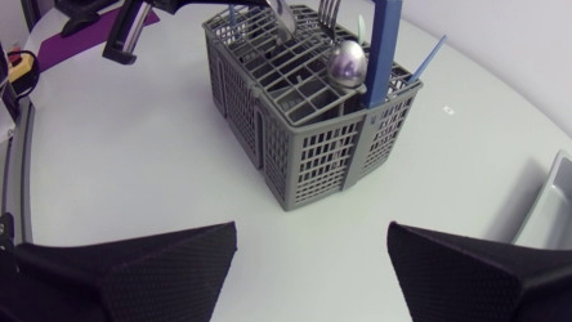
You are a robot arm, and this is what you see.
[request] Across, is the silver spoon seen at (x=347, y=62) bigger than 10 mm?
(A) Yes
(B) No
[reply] A
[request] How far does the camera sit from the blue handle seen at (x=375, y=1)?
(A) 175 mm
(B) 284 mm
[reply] A
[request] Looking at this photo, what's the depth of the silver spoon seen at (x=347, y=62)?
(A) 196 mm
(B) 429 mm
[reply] A
